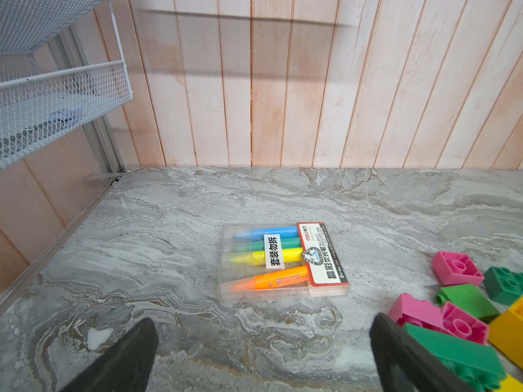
Q1. If a printed copy of the photo were rotated by 180 degrees twice, where would the small green plastic brick near (470, 358) be, left or right?
A1. Right.

Q2. Is the small green plastic brick near (470, 358)'s pixel x-coordinate less than half the image width?
A2. No.

Q3. If the gripper is at the image centre, which way, right or left, must it move in the image to reach the pink brick near (455, 268)?
A3. Right.

Q4. If you guide a person facing the camera toward the pink brick near (455, 268) by clock directions, with 12 straight ahead, is it closer to 9 o'clock or 3 o'clock?
A4. 9 o'clock.

